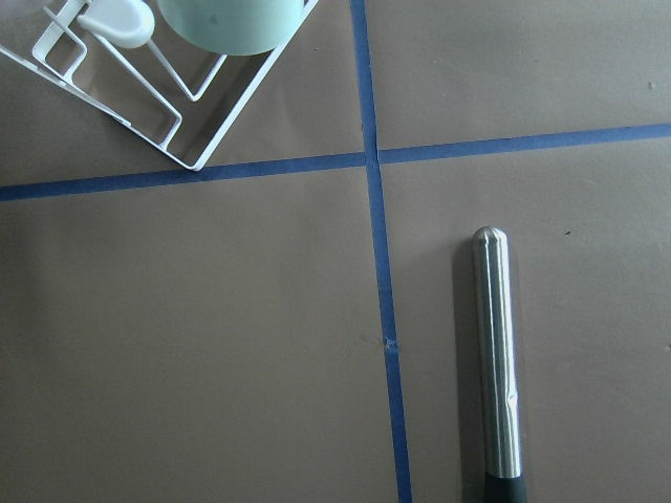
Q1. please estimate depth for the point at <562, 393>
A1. 356 millimeters

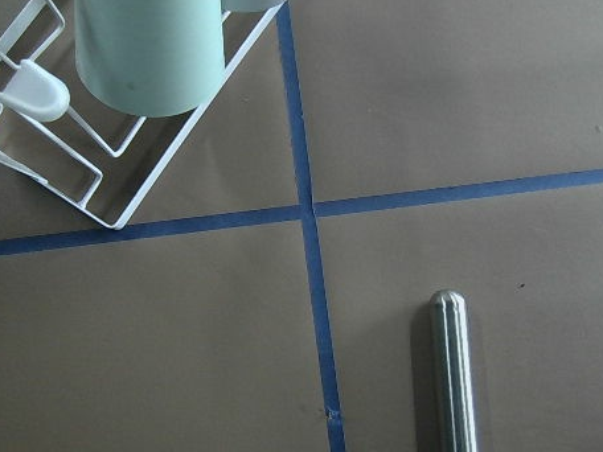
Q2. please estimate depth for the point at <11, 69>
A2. 410 millimeters

